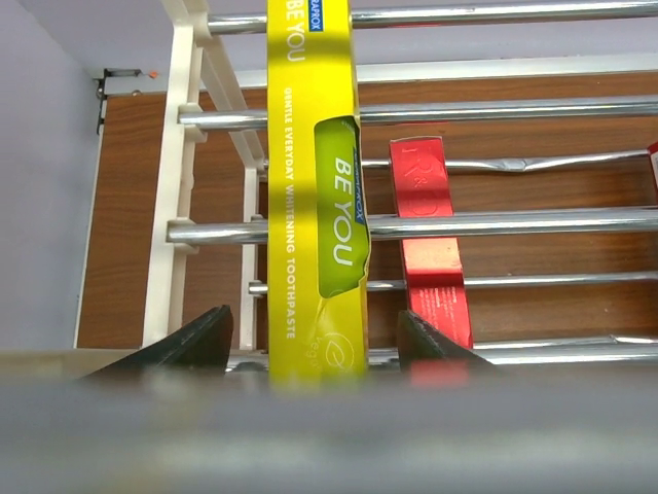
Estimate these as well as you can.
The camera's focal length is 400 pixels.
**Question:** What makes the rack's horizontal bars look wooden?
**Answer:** The rack's horizontal bars aren't wooden; they look like shiny metal.

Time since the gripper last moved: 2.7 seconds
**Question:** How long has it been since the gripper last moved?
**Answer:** It has been 2.7 seconds since the gripper last moved.

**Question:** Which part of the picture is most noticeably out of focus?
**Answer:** The grey shape along the bottom edge

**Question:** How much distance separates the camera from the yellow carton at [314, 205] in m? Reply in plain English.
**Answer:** From the viewpoint of this photo, the yellow carton at [314, 205] is 0.134 meters away.

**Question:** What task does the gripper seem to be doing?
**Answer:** Handling a toothpaste box at a rack

